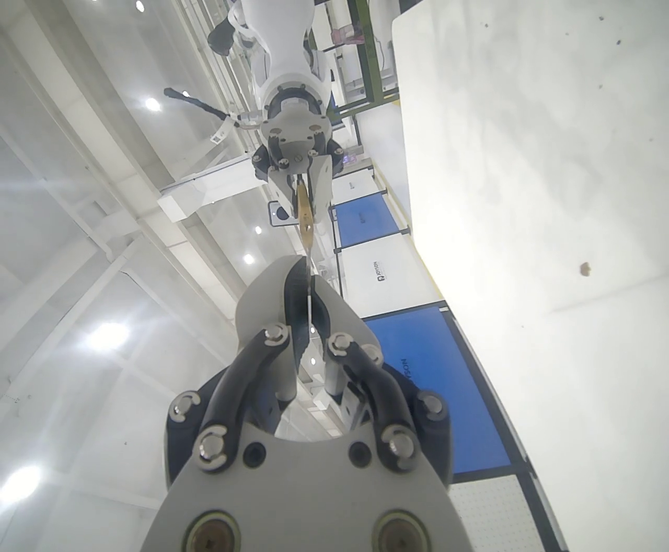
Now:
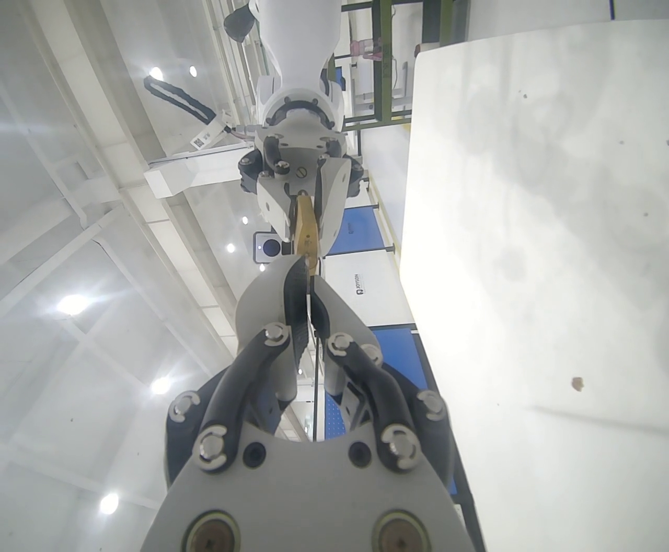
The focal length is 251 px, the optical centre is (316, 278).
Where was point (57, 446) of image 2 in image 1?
[115, 468]
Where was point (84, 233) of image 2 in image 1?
[112, 265]
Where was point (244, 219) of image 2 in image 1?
[257, 229]
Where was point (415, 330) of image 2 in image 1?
[444, 307]
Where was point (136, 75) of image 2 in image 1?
[133, 107]
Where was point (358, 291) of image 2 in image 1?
[379, 278]
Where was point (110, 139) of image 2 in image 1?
[121, 174]
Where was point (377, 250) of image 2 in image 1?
[392, 234]
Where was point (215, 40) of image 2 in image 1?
[202, 61]
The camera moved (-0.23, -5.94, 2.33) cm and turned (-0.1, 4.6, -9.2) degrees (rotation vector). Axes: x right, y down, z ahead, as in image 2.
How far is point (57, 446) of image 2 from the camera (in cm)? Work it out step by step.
In image 1: (115, 468)
Lens distortion: too large to triangulate
Estimated depth ~ 236.7 cm
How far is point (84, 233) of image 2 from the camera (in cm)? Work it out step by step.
In image 1: (112, 265)
Lens distortion: too large to triangulate
Estimated depth ~ 277.6 cm
